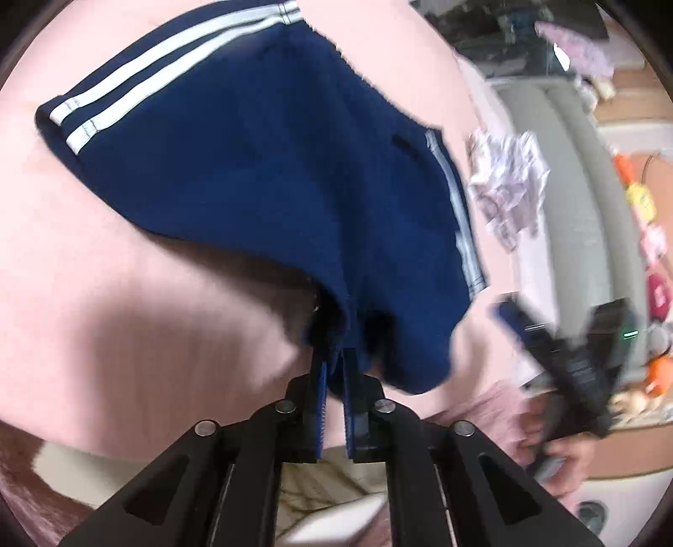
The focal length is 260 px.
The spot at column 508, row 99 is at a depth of 804 mm.
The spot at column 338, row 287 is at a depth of 115 mm.
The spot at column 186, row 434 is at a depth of 55 mm.
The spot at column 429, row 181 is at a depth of 172 mm.
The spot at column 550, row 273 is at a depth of 650 mm.
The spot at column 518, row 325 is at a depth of 151 mm.
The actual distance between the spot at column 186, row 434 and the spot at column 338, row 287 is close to 85 mm.
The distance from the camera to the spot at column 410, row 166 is 167 mm.
